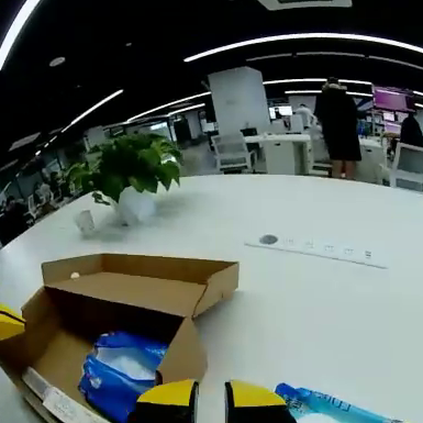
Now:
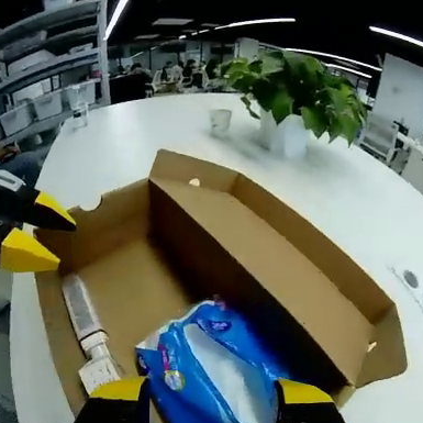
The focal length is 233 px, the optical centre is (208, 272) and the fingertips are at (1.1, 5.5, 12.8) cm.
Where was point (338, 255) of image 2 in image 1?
[182, 262]
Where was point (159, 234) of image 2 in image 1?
[67, 320]
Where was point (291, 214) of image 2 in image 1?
[145, 259]
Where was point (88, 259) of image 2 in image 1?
[31, 358]
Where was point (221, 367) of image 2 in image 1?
[119, 359]
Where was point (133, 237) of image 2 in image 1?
[54, 331]
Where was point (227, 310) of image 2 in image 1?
[116, 332]
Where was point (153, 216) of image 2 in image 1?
[59, 311]
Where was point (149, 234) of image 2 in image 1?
[62, 325]
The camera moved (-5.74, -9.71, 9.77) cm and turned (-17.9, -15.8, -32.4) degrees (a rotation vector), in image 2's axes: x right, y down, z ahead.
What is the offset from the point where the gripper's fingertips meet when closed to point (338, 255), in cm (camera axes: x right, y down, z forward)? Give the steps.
Match in image 1: (182, 262)
Lens distortion: too large to triangulate
Estimated depth ≈ 25.6 cm
Right of the camera ≈ 16.1 cm
Down from the camera ≈ -2.1 cm
Offset = (right, down, depth) - fingertips = (16.1, -2.1, 25.6) - (1.1, 5.5, 12.8) = (15.0, -7.6, 12.8) cm
Is that point where the fingertips would close? no
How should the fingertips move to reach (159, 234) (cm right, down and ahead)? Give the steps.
Match in image 1: (67, 320)
Lens distortion: too large to triangulate
Estimated depth ≈ 30.3 cm
Right of the camera = (x - centre x) * depth / focal length = (159 - 208) * 30.3 / 233 = -6.4 cm
Down from the camera = (y - centre y) * depth / focal length = (234 - 272) * 30.3 / 233 = -4.9 cm
Offset = (right, down, depth) - fingertips = (-6.4, -4.9, 30.3) - (1.1, 5.5, 12.8) = (-7.5, -10.4, 17.5) cm
Is that point where the fingertips would close? no
